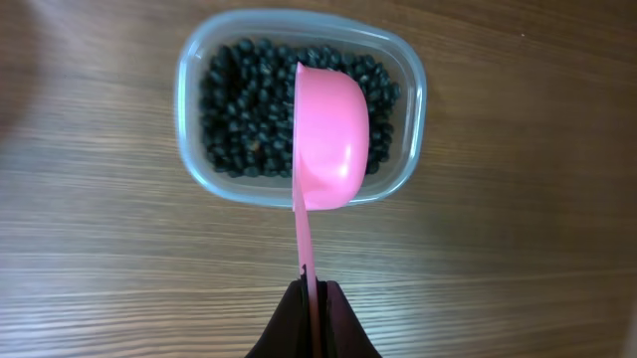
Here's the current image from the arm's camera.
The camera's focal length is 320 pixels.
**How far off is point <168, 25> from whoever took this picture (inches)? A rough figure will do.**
Around 9 inches.

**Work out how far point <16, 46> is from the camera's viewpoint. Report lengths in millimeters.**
It's about 222 millimeters away.

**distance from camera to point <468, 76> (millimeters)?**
Estimated at 308 millimeters.

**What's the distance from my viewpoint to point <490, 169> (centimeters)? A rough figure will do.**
Looks like 33 centimeters.

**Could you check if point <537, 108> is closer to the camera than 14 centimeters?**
No

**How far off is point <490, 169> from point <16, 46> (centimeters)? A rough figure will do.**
The distance is about 41 centimeters.

